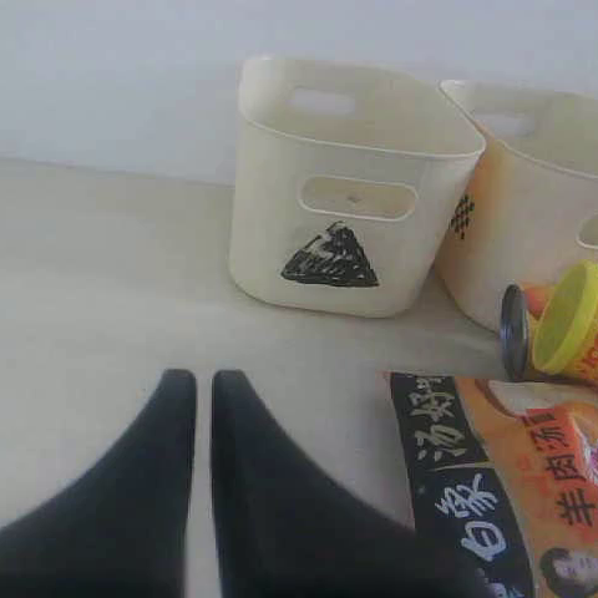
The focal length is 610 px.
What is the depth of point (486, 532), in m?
0.258
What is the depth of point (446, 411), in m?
0.314
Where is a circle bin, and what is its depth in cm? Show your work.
Pixel: (358, 156)
Edge pixels: (237, 175), (455, 202)
Size in the image = √((455 − 237)² + (202 − 175)²) = 220 px
Physical size ≈ 15.0 cm
Depth = focal length × physical size / size in the image = 610 × 15.0 / 220 = 41.6 cm
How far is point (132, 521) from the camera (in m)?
0.064
